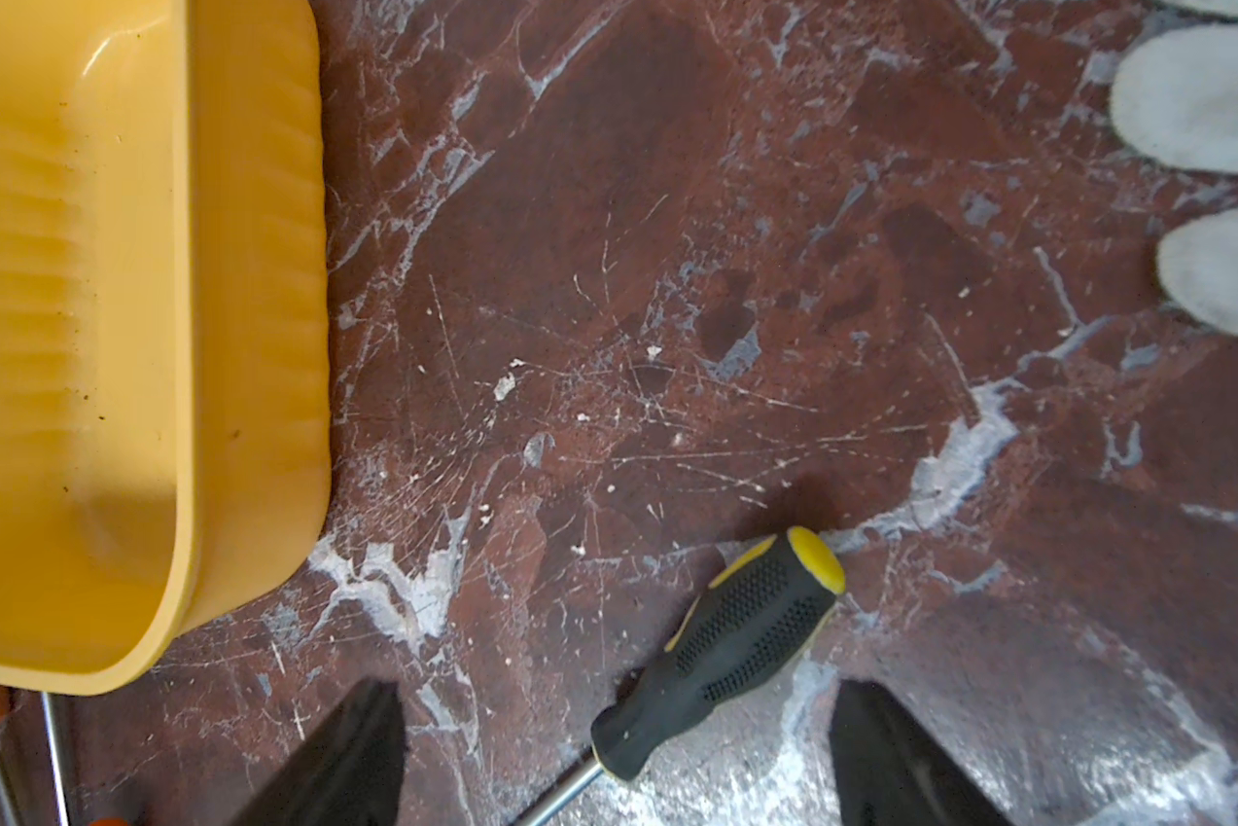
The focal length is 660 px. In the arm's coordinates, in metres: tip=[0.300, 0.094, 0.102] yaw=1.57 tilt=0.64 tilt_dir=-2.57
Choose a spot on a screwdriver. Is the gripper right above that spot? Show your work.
Screwdriver: at (748, 626)
Going straight down, the gripper lands at: (730, 564)
Gap right in the image ≈ 0.006 m
Gap up in the image ≈ -0.012 m
Image right, in the arm's axes = (cos(yaw), sin(yaw)) = (cos(1.57), sin(1.57)) = (0.001, 1.000)
Image up, in the arm's axes = (-sin(yaw), cos(yaw)) = (-1.000, 0.001)
Move = gap right × image right + gap up × image up = 0.006 × (0.001, 1.000) + (-0.012) × (-1.000, 0.001) = (0.012, 0.006) m
Goal = tip + move = (0.300, 0.094) + (0.012, 0.006) = (0.312, 0.100) m
Distance to move = √(0.012² + 0.006²) = 0.013 m
Lined up (within 0.02 m)? 0.013 < 0.02, so yes
